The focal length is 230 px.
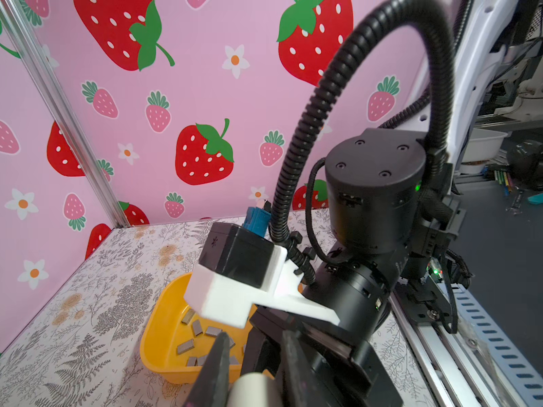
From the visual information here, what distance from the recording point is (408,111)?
0.233 meters

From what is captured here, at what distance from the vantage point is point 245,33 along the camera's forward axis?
50.8 centimetres

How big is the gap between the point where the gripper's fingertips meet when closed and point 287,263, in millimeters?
66

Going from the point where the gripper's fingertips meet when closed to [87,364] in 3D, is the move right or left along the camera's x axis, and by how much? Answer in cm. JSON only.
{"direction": "left", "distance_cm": 30.7}

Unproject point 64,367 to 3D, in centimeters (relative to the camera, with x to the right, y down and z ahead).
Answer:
(-35.4, 26.2, 35.3)

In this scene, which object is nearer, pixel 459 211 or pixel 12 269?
pixel 459 211

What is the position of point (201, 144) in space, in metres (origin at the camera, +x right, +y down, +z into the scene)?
(-0.200, -0.153, 0.631)

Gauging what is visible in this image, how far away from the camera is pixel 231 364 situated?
335 mm

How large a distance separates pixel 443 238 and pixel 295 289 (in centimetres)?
14.0

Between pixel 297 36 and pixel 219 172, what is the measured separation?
367 mm

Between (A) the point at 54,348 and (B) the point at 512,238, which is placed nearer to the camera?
(A) the point at 54,348

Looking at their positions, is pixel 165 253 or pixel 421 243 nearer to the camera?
pixel 421 243

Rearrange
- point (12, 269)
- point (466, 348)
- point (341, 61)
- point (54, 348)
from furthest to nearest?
point (12, 269)
point (54, 348)
point (466, 348)
point (341, 61)

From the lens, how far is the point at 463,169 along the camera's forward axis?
713 millimetres

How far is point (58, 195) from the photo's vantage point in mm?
555

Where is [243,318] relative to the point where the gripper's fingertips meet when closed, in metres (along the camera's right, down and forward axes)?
(-0.008, 0.001, 0.022)

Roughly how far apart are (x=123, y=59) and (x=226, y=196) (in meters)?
0.410

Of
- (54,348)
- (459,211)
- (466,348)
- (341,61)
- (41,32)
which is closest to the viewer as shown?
(341,61)

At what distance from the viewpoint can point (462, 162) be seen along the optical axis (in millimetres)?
716

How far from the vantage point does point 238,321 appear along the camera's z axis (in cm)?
11.2

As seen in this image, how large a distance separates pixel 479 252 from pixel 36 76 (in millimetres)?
1049

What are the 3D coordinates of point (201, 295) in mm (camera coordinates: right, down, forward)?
(-35, 43, 109)

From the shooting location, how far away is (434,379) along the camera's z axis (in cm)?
30.8

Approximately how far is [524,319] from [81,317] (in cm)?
77.9

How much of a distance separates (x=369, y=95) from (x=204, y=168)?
0.470 metres

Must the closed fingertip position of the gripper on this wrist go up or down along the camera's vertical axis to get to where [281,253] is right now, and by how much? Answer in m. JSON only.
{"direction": "up", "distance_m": 0.028}

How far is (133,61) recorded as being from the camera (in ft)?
1.738
